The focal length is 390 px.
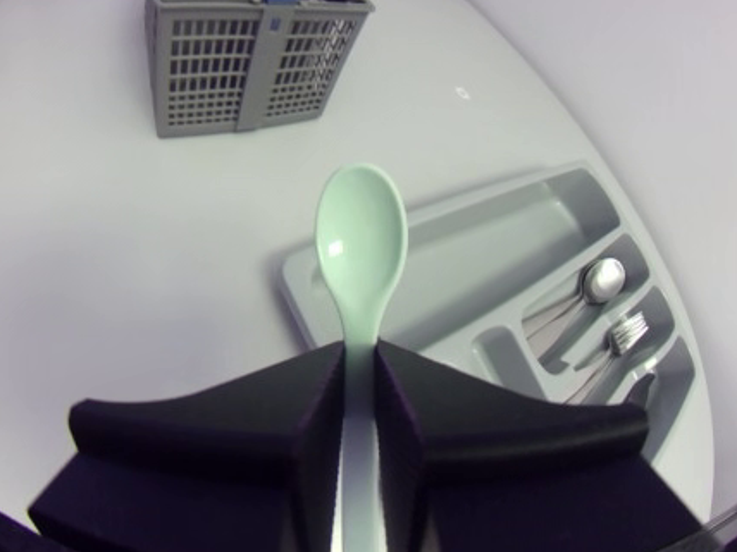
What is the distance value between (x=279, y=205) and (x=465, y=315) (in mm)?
160

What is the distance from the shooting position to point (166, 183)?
0.242 m

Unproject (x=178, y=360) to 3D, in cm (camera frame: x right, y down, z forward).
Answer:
(-10.8, 5.0, 20.2)

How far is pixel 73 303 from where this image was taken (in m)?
0.186

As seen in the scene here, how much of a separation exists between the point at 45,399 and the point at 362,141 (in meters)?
0.313

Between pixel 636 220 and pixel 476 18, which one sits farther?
pixel 476 18

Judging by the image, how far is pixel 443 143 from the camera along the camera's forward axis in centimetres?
37.5

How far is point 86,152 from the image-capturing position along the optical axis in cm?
22.4

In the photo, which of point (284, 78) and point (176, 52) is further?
point (284, 78)

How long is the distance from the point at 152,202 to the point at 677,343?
1.670ft

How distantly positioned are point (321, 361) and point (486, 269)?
10.49 inches

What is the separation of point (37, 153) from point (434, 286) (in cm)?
32.7

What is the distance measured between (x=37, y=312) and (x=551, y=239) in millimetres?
445

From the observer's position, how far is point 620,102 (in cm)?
49.4

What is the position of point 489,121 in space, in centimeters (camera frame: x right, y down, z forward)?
(14.9, -18.7, 43.4)

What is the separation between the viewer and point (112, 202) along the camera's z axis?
0.220 metres

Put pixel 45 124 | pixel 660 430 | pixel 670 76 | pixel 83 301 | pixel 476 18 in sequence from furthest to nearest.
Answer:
pixel 476 18 > pixel 670 76 > pixel 660 430 > pixel 45 124 > pixel 83 301

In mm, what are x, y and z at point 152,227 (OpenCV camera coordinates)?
(-141, -29, 226)

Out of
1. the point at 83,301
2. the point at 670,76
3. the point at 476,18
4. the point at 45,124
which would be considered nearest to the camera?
the point at 83,301

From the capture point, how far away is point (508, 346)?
24.8 cm

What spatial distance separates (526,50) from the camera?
60.4 cm

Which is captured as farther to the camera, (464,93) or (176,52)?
(464,93)

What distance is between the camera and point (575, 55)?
52.7cm
